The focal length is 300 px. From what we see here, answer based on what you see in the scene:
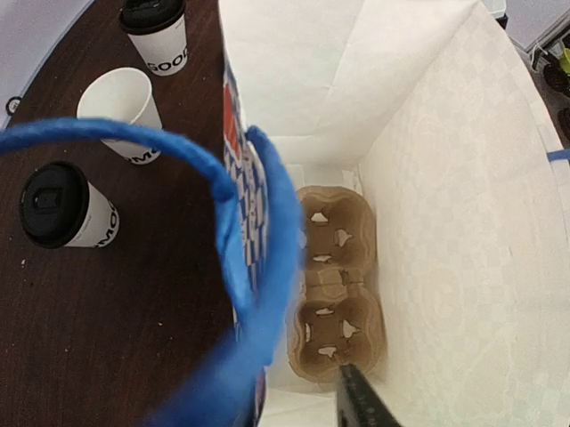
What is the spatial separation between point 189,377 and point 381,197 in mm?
304

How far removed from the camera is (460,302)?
0.185 meters

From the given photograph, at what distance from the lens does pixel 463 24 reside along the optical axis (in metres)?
0.145

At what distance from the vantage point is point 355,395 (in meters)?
0.072

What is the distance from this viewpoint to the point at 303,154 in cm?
32.4

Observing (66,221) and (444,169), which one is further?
(66,221)

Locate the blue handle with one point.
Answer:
[259,268]

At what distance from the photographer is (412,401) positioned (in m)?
0.242

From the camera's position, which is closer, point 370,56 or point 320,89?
point 370,56

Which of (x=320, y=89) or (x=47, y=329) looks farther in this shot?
(x=47, y=329)

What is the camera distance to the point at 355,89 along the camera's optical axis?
0.712ft

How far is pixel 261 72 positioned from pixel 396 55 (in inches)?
3.78

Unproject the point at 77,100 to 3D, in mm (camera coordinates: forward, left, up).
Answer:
(363, 340, 192)

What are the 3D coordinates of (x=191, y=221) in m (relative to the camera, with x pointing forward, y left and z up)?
(0.352, 0.124, 0.001)

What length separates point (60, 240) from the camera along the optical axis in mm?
222

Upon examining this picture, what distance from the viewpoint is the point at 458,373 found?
182 millimetres

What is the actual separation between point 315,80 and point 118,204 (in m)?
0.292

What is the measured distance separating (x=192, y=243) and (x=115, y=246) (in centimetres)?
10.5

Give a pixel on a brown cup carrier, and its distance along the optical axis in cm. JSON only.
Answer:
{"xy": [334, 285], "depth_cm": 33.5}
